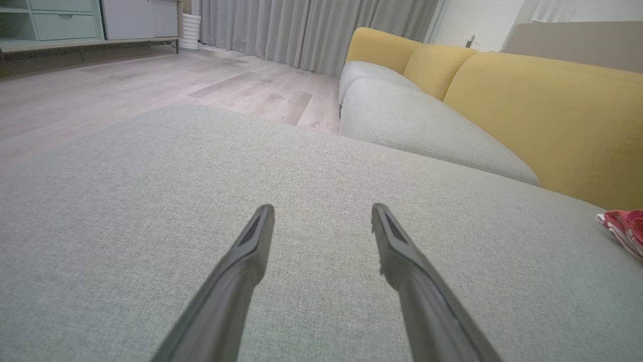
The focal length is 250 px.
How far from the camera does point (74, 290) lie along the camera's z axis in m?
0.15

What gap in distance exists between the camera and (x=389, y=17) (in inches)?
124.49

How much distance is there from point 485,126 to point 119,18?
249.1 cm

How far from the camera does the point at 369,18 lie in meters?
3.18

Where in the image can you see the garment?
(622,225)

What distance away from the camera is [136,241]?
0.618ft

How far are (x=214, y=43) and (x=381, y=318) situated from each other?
4255mm

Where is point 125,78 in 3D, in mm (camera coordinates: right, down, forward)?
(-1292, -749, 1569)

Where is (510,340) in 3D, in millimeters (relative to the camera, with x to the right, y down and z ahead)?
(152, 119, 189)

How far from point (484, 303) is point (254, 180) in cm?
25.2

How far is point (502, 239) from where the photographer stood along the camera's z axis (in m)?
0.28

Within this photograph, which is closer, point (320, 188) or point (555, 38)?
point (320, 188)

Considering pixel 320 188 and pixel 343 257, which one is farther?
pixel 320 188

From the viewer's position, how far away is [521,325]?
0.20m

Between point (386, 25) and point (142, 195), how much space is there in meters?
3.87

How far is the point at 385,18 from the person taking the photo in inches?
124.82

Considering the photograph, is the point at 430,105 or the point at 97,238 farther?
the point at 430,105

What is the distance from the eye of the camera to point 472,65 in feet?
4.39
